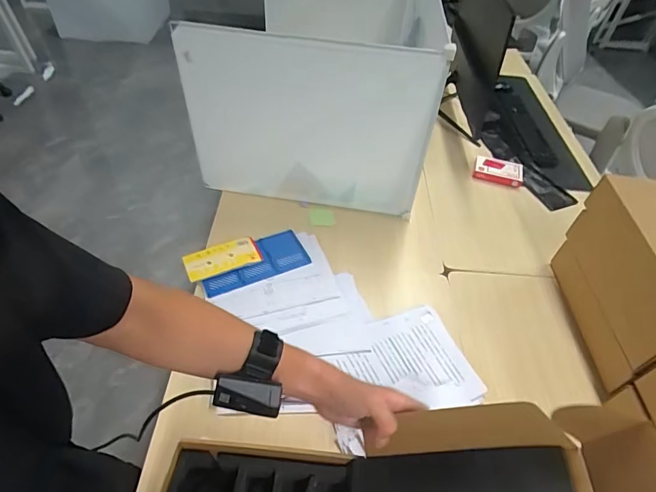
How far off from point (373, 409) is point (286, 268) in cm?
59.5

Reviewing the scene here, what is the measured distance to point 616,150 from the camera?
1.59 metres

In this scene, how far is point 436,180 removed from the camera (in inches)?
50.41

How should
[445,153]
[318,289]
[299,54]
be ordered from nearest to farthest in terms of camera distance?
[299,54]
[318,289]
[445,153]

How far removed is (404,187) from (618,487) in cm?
78.1

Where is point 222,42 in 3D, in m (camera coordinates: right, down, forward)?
(-0.222, -0.429, 0.885)

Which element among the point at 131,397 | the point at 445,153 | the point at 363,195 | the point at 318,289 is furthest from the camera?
the point at 131,397

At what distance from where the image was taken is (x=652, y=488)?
411mm

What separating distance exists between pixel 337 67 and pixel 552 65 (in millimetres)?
1606

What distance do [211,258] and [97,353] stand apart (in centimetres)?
83.3

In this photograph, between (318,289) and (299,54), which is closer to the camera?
(299,54)

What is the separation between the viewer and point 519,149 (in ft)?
4.69

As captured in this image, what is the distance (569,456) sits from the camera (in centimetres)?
45.7

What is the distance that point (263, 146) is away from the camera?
1.09 metres

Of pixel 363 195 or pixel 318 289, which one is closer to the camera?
pixel 318 289

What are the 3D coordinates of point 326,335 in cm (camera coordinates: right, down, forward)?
(-0.4, 19.5, 91.5)

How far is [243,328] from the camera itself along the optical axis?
48.4cm

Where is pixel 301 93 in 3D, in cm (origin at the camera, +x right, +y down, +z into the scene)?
(-6.1, -34.8, 95.9)

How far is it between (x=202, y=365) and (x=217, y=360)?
0.053 feet

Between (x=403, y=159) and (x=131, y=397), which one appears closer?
(x=403, y=159)

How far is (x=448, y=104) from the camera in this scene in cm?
160.2

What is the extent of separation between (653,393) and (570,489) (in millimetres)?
539

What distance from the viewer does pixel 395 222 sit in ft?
3.78
